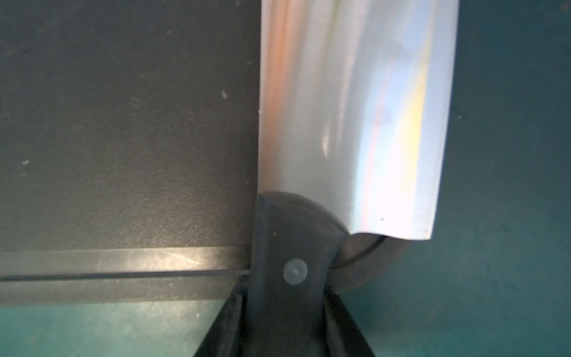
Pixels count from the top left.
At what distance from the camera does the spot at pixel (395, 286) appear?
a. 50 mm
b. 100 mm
b
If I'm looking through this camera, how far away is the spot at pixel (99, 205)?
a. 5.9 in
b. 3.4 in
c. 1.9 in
b
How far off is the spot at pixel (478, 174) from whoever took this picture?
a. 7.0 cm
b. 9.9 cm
b
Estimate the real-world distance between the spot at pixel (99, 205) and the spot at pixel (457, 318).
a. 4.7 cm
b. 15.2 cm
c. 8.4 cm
b
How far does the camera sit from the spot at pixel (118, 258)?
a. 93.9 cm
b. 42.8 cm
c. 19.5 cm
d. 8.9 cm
d
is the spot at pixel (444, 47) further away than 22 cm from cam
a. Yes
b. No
b
